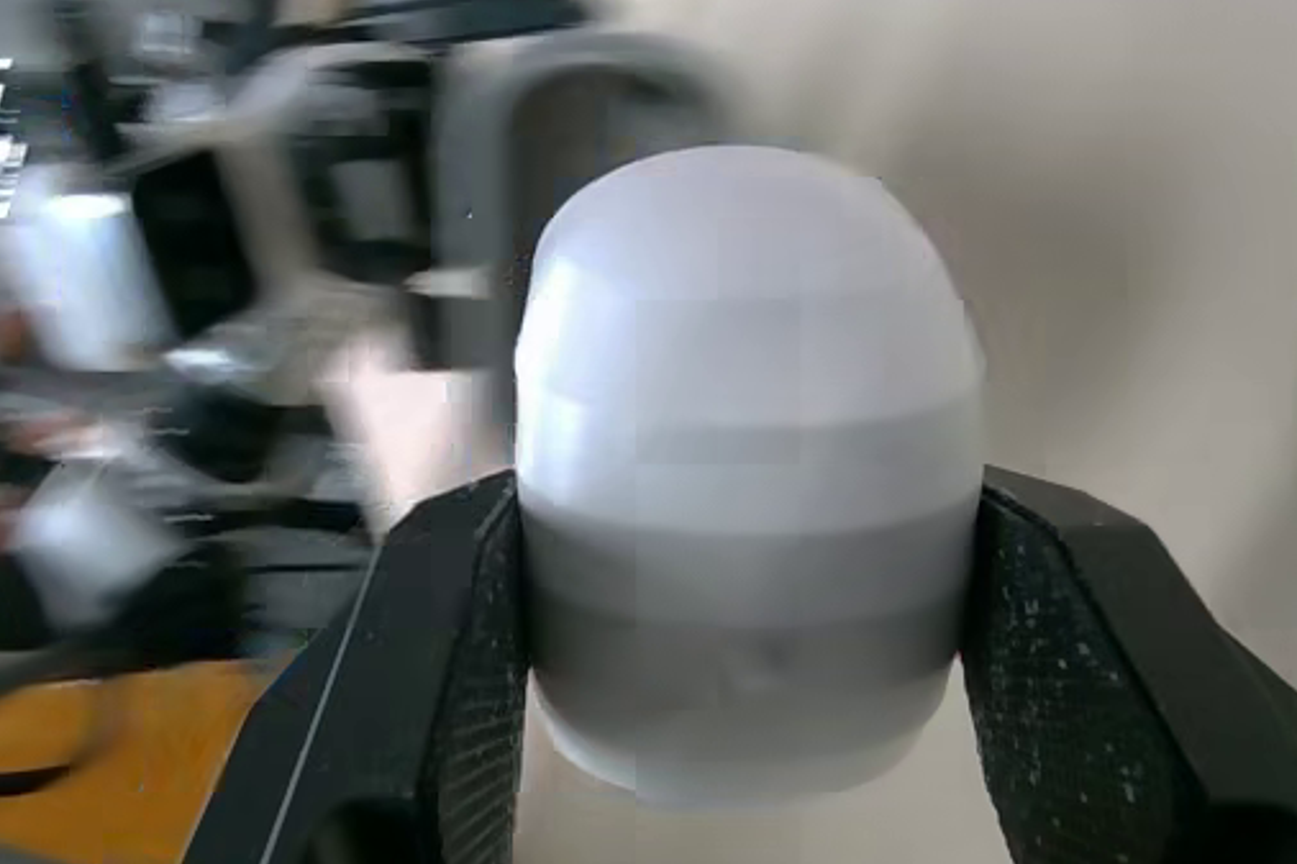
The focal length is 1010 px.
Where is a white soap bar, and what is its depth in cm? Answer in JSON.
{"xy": [739, 424], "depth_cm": 7.8}
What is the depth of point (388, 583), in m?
0.073
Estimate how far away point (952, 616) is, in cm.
8.7
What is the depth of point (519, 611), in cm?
8.7
